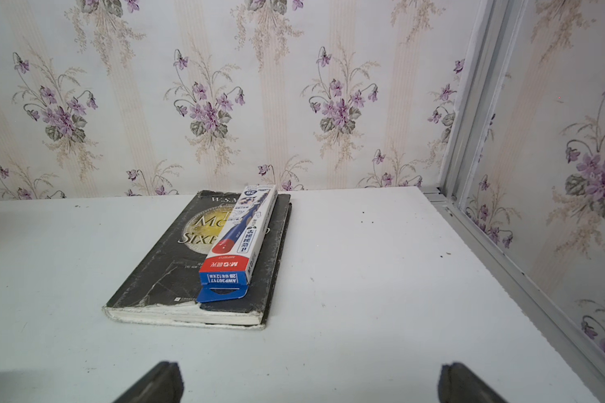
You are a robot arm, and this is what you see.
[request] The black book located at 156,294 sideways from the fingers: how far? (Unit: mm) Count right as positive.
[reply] -146
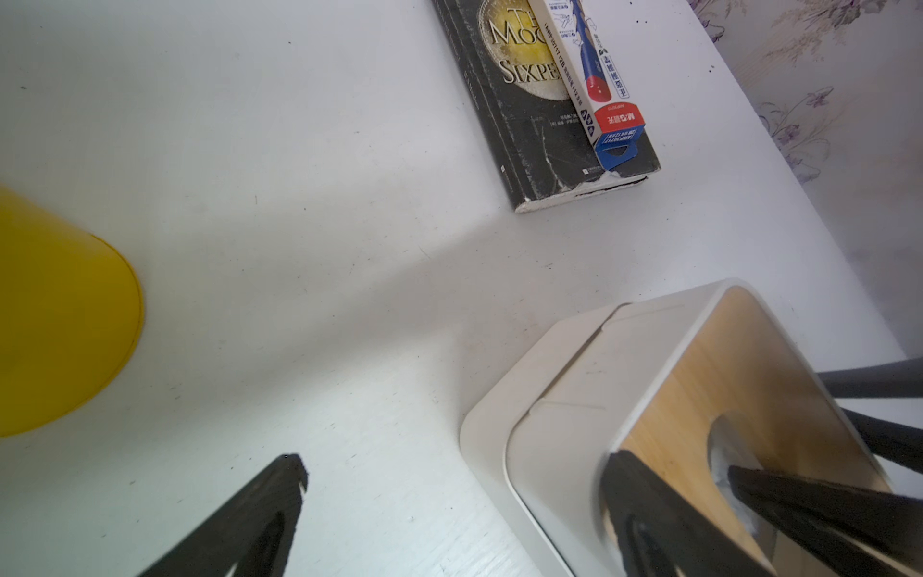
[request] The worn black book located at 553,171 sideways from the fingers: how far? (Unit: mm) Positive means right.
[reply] 75
